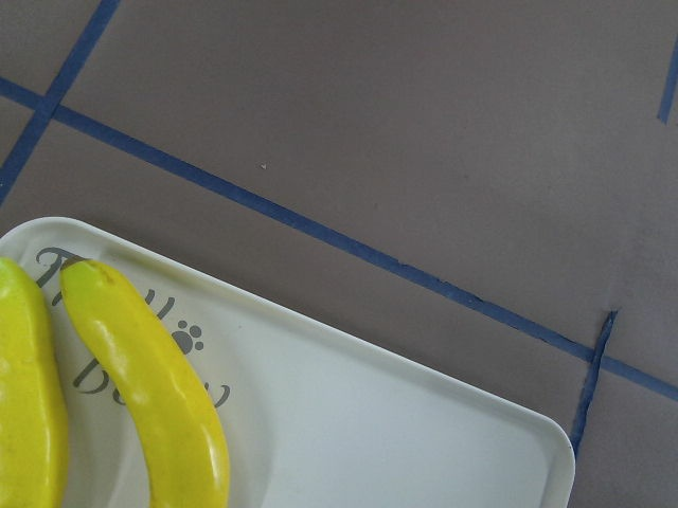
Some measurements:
what depth is the surface at 265,472 at
Tell me briefly.
Answer: Its depth is about 0.292 meters.
what depth is the surface at 84,160 at
Tell me briefly.
Answer: Its depth is about 0.290 meters.
what depth is the surface at 107,354 at
Tell me briefly.
Answer: Its depth is about 0.249 meters.
what depth is the surface at 277,56 at
Tell me briefly.
Answer: Its depth is about 0.328 meters.
what depth is the surface at 589,106 at
Tell me briefly.
Answer: Its depth is about 0.387 meters.
what depth is the surface at 439,385 at
Tell me briefly.
Answer: Its depth is about 0.323 meters.
Say how far the surface at 439,385 is from the surface at 162,134. Tell me briefly.
Answer: That's roughly 0.237 meters.
